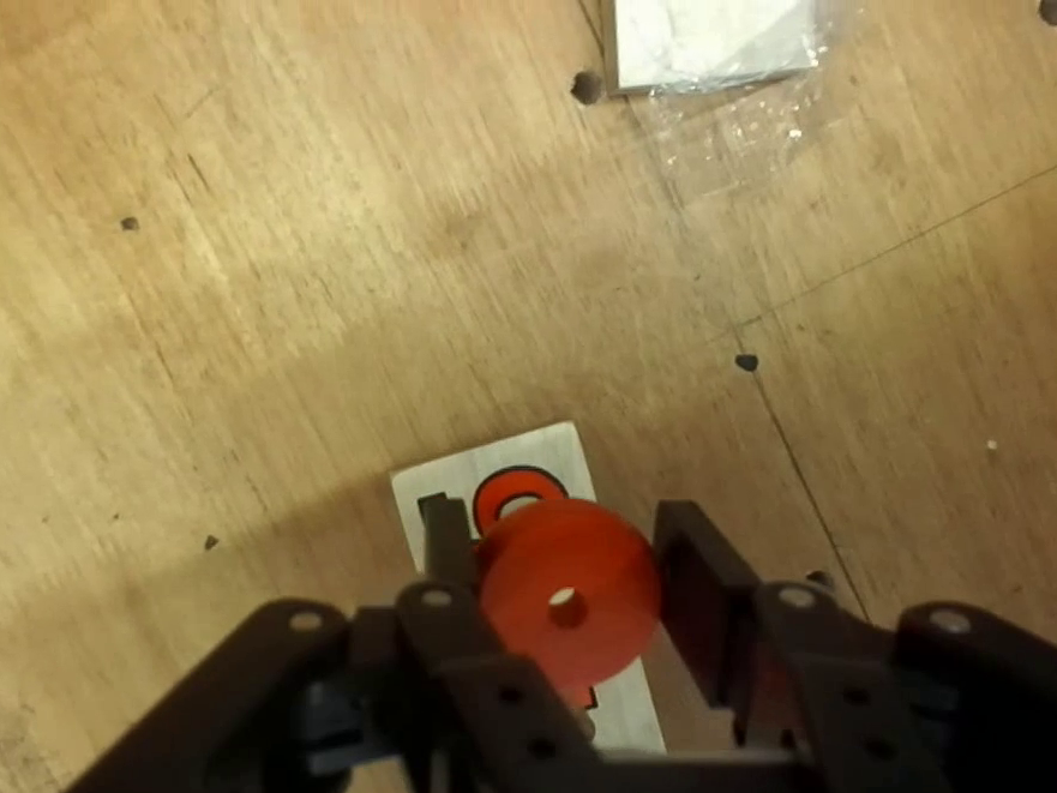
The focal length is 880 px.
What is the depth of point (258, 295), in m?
0.25
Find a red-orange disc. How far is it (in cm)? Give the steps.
Location: (564, 559)
Edge pixels: (519, 509), (626, 666)
Apparent size = √((626 - 519)² + (666 - 509)²) = 190 px
True size ≈ 3.5 cm
Distance = focal length × true size / apparent size = 880 × 3.5 / 190 = 16.2 cm
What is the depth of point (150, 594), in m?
0.26
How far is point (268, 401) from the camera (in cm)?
25.0
